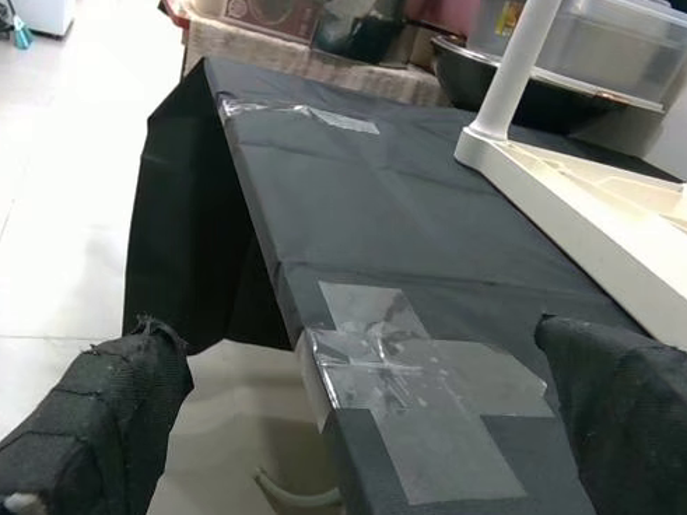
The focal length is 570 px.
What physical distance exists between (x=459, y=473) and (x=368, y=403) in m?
0.048

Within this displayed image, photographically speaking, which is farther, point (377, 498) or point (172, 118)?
point (172, 118)

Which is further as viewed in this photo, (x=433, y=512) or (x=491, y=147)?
(x=491, y=147)

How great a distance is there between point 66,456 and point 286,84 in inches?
28.78

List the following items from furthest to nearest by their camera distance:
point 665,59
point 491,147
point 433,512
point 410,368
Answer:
1. point 665,59
2. point 491,147
3. point 410,368
4. point 433,512

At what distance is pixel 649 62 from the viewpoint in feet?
3.281

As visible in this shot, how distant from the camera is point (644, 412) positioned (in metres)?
0.075

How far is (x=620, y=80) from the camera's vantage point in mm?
1001

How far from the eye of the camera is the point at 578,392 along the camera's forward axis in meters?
0.091

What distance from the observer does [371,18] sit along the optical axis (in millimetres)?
1186

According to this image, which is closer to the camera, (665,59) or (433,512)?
(433,512)

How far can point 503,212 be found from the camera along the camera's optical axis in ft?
1.837

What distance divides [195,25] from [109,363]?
111.2 centimetres

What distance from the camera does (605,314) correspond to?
41.7 cm

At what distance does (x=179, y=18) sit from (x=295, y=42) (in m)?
0.225

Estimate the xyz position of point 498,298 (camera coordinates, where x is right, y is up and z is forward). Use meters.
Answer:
(0.103, -0.028, 0.383)

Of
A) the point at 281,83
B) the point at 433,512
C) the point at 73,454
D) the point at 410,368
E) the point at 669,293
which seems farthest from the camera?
the point at 281,83

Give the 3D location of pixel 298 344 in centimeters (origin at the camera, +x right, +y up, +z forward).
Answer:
(-2.3, -4.4, 28.8)

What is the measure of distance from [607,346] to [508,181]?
55.4 centimetres

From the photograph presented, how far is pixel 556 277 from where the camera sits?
453mm

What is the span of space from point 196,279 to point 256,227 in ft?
1.798

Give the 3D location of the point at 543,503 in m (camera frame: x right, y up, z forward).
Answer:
(0.079, -0.097, 0.223)

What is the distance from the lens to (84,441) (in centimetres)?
6.5
